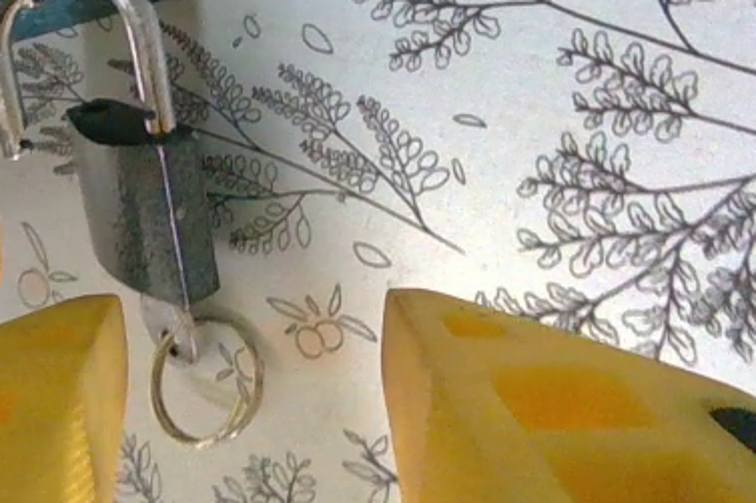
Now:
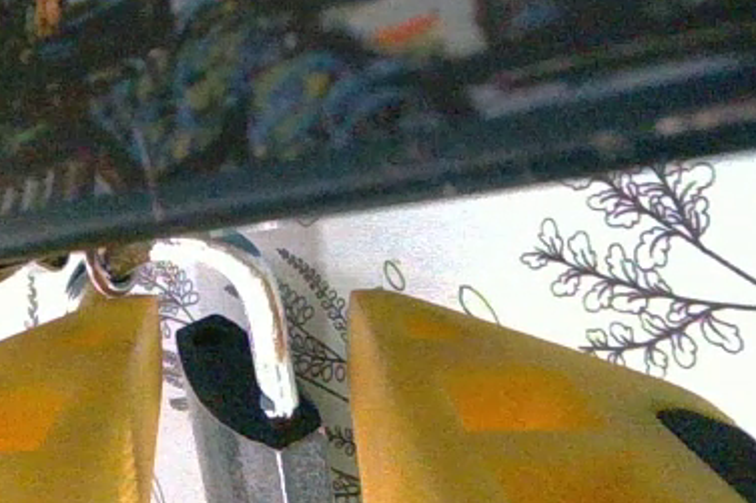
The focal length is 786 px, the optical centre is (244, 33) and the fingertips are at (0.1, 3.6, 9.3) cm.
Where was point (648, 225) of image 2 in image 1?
out of view
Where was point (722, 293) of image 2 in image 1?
out of view
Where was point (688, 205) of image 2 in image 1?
out of view
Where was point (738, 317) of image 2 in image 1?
[498, 12]
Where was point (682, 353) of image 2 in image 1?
[460, 45]
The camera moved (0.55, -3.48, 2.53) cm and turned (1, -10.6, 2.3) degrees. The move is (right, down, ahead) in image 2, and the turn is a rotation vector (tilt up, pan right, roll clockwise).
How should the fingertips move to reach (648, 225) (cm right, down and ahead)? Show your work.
Same point in image 1: out of view, so can't triangulate
Estimated depth ≈ 9.3 cm
Right of the camera = (x - centre x) * depth / focal length = (648 - 244) * 9.3 / 786 = 4.8 cm
Down from the camera = (y - centre y) * depth / focal length = (225 - 33) * 9.3 / 786 = 2.3 cm
From the fingertips = (right, down, depth) - fingertips = (4.8, 2.3, 9.3) - (0.1, 3.6, 9.3) = (4.7, -1.3, 0.0) cm
Is that point where the fingertips would close? maybe
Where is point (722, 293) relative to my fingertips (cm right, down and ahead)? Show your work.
Same point in image 1: out of view, so can't triangulate
Estimated depth ≈ 8.8 cm
Right of the camera = (x - centre x) * depth / focal length = (722 - 244) * 8.8 / 786 = 5.4 cm
Down from the camera = (y - centre y) * depth / focal length = (293 - 33) * 8.8 / 786 = 2.9 cm
From the fingertips = (right, down, depth) - fingertips = (5.4, 2.9, 8.8) - (0.1, 3.6, 9.3) = (5.3, -0.7, -0.5) cm
Is that point where the fingertips would close? no
